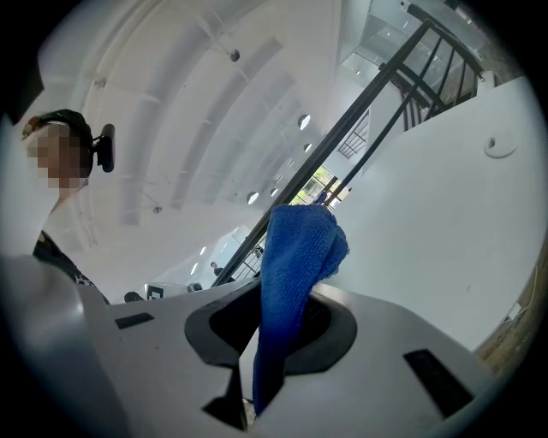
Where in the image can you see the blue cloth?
(295, 257)

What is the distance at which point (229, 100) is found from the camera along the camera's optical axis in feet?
8.82

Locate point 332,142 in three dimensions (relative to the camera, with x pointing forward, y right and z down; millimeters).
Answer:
(646, 335, -432)

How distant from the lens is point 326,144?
2.146ft

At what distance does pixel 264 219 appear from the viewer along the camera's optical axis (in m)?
0.85

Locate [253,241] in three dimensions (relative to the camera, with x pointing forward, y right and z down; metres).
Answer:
(0.908, -0.150, 0.170)

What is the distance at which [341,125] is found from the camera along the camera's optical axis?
1.998 ft

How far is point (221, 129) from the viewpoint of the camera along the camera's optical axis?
10.332 ft

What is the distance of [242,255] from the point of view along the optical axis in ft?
3.17

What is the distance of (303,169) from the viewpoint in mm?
723

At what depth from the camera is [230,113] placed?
2.98 m
